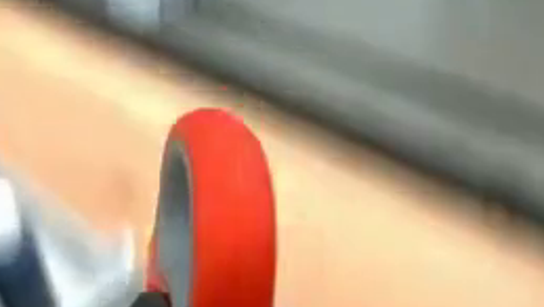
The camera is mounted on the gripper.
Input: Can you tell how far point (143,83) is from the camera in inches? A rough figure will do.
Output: 22 inches.
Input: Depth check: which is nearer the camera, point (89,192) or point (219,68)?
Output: Point (89,192).
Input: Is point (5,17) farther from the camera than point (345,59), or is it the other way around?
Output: Point (345,59).
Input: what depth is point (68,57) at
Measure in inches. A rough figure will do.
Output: 23 inches.
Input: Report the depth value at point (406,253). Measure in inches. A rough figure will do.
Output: 17 inches.
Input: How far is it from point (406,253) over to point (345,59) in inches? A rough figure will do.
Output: 68 inches.
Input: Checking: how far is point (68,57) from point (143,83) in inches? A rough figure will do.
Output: 3 inches.
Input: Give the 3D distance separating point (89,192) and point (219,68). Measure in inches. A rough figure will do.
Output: 6 inches.
